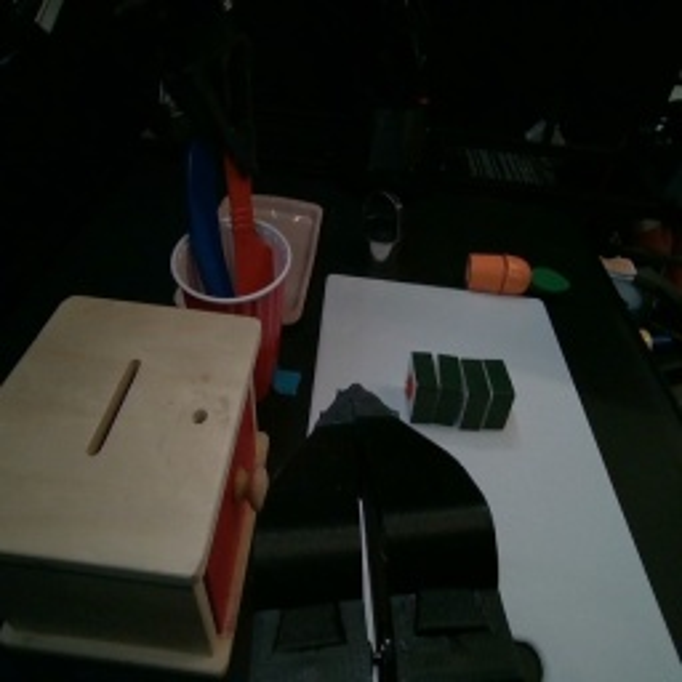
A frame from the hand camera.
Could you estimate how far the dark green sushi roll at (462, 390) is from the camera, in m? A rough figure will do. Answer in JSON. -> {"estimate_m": 0.39}
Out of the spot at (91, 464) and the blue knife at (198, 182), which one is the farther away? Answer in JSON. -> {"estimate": "blue knife at (198, 182)"}
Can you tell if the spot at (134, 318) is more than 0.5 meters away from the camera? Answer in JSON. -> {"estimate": false}
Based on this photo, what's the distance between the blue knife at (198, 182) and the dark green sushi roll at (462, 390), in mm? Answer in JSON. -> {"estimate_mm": 278}
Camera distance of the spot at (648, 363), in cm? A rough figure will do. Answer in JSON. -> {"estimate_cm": 50}
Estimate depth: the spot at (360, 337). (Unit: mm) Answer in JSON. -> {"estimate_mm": 490}
